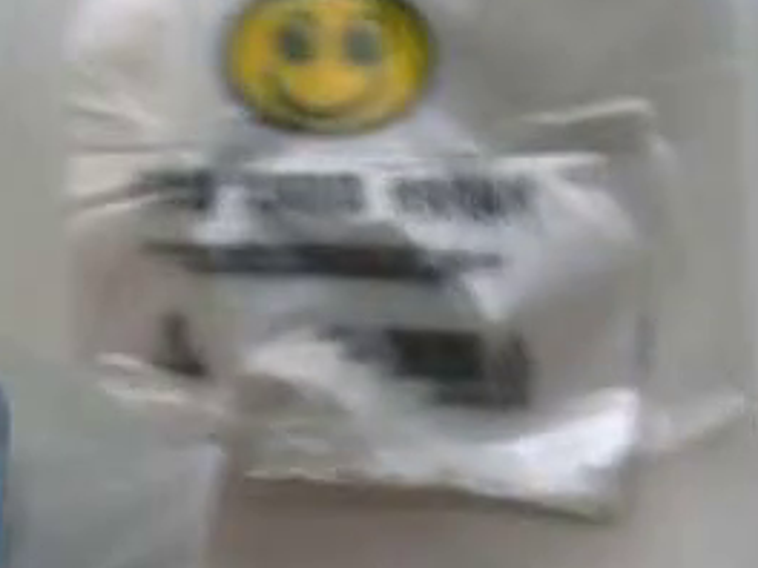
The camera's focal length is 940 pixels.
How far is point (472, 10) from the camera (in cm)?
46.2
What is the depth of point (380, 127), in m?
0.489
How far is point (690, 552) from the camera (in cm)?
46.2
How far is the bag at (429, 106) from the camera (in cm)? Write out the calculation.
Real size ≈ 34.7 cm
Edges: (70, 106), (733, 106)
Size in pixels = 733 − 70 = 663 px
Distance = focal length × real size ÷ size in pixels = 940 × 34.7 ÷ 663 = 49.2 cm
